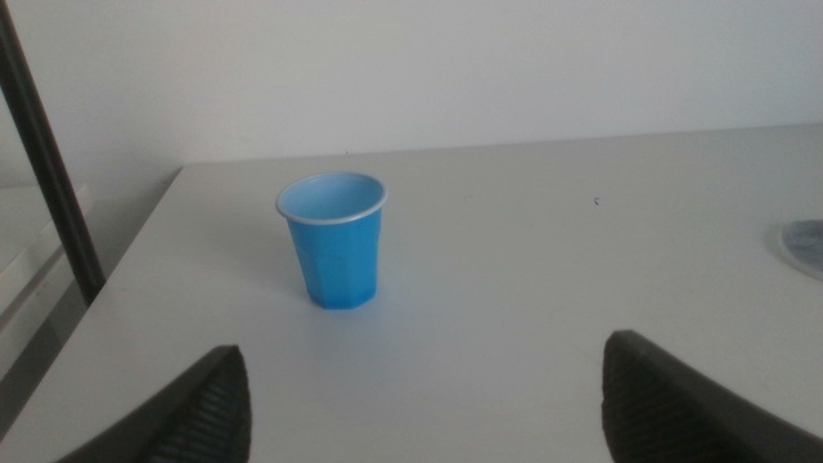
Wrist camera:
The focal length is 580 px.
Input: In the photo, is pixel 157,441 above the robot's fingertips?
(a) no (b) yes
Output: a
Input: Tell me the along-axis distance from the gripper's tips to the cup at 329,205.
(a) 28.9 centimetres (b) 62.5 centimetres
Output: a
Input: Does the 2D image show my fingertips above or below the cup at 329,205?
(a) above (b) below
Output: b
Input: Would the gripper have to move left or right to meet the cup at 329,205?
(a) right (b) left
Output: b
